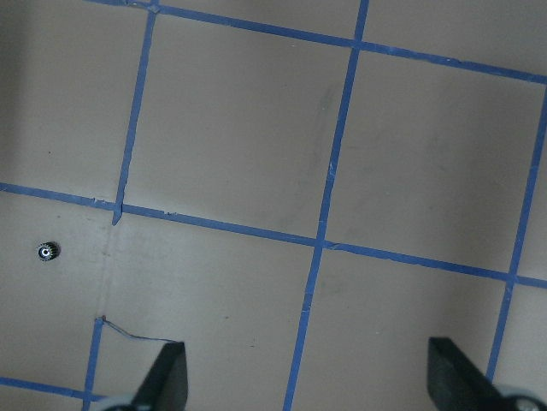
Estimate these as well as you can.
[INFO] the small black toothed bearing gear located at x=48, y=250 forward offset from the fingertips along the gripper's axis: 32 centimeters
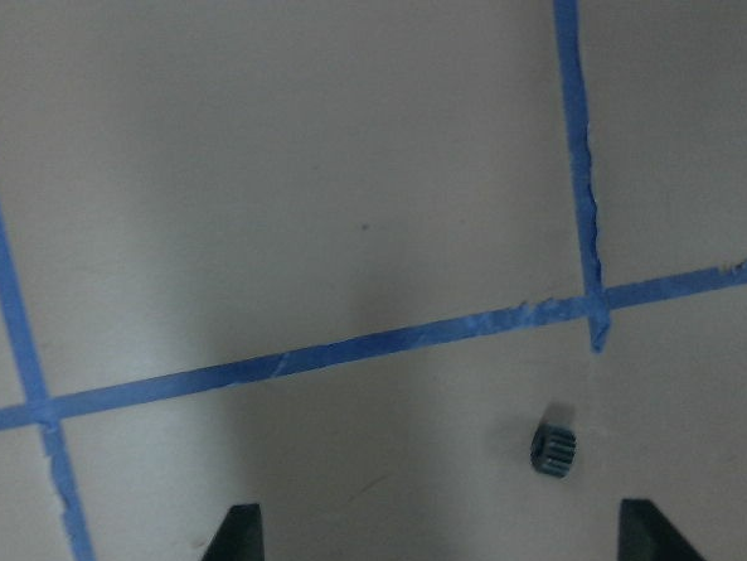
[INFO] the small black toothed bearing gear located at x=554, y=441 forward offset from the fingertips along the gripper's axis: 9 centimeters
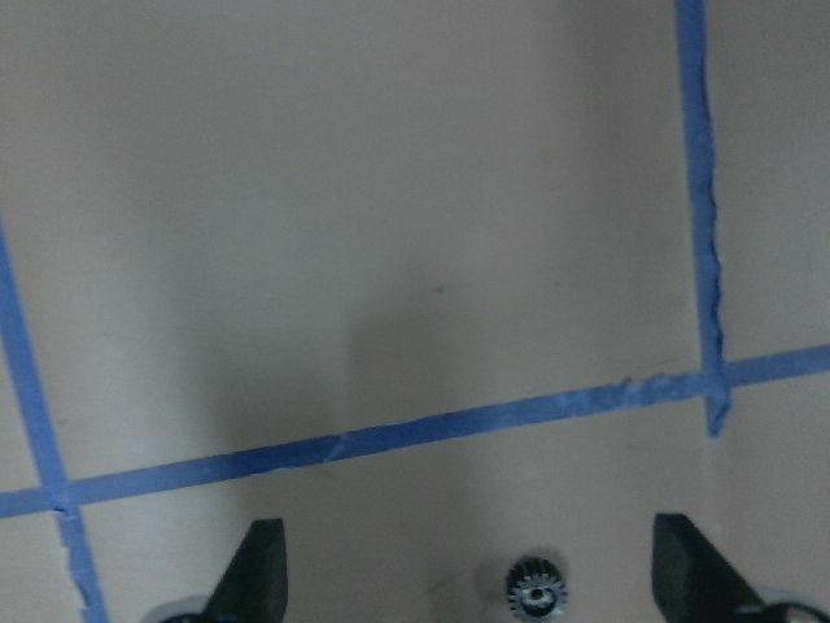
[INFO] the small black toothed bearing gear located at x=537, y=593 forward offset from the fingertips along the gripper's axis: 6 centimeters
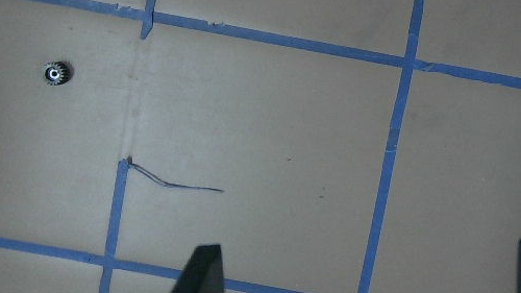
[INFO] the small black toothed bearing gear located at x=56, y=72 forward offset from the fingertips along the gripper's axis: 30 centimeters
